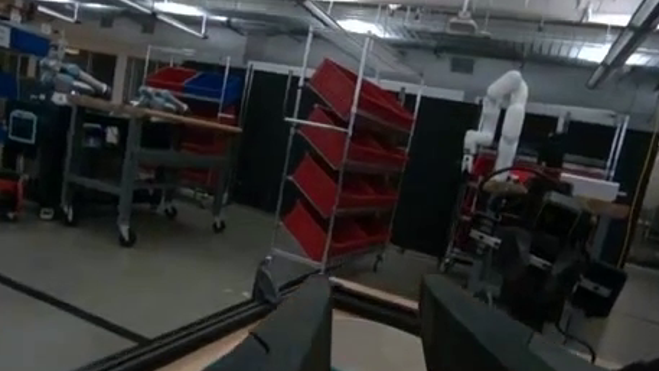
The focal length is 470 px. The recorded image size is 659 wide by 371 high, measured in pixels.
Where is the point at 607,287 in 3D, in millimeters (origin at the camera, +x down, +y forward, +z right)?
(119, 526, 324)

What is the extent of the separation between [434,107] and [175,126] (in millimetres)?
2359

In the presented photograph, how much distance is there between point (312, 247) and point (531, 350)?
3176mm

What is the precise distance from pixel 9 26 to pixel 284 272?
3815mm

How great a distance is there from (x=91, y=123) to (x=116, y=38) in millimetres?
1864

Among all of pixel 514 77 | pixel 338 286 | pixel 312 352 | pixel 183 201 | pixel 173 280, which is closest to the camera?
pixel 312 352

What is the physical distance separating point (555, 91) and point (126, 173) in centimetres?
387.7

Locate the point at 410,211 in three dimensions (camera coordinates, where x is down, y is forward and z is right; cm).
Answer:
(24.9, 438.7, 76.2)

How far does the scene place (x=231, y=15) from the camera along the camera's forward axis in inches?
201.50

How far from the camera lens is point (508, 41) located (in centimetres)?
432.9

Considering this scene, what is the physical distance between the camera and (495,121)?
2928 mm

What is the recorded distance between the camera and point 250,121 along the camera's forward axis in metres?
5.149

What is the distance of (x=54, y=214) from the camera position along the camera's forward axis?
12.079 ft

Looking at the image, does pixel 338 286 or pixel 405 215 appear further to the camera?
pixel 405 215

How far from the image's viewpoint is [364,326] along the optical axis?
589 mm

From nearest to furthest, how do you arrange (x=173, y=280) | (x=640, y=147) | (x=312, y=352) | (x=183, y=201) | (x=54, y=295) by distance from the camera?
(x=312, y=352)
(x=54, y=295)
(x=173, y=280)
(x=640, y=147)
(x=183, y=201)

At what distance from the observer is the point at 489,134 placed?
2.986m

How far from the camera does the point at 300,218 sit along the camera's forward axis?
3301 mm

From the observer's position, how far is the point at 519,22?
4133 mm

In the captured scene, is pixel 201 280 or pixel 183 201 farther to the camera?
pixel 183 201

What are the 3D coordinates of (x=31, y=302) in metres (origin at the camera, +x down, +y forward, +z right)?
(0.563, 2.222, -1.436)

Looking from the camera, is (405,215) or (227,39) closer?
(405,215)

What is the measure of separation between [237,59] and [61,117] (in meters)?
2.036
